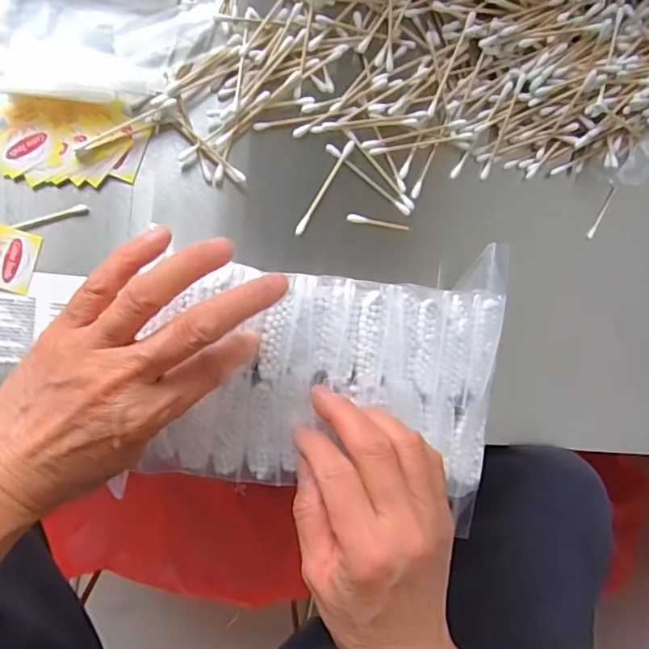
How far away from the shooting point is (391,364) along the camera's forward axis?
328 mm

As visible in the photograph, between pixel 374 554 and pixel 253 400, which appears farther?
pixel 253 400

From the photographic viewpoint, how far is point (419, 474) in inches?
11.15

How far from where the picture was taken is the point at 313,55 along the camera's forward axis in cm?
38.4

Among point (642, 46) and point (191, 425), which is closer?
point (191, 425)

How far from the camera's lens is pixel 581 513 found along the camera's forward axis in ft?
1.24

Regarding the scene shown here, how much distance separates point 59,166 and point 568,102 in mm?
341

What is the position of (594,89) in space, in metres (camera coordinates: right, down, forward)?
(0.182, -0.159, 0.386)

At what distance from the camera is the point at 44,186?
0.37 m

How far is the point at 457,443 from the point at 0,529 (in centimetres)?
23.9

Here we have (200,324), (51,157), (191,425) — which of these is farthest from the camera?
(51,157)

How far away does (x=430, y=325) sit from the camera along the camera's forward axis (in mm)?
333

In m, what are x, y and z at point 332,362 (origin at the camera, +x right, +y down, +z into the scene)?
(0.005, 0.022, 0.326)

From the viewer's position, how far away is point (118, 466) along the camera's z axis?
0.27 m

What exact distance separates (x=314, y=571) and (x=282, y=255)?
386 mm

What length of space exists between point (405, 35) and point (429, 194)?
0.27m

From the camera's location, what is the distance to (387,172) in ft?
1.30

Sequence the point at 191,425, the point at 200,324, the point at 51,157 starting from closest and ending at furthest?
the point at 200,324, the point at 191,425, the point at 51,157

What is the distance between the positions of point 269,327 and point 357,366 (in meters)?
0.06

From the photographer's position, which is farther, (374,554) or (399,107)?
(399,107)

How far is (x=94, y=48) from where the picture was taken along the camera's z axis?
0.37 meters

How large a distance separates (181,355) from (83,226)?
0.18m

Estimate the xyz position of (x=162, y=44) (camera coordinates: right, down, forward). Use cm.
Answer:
(-10.7, -18.4, 37.6)
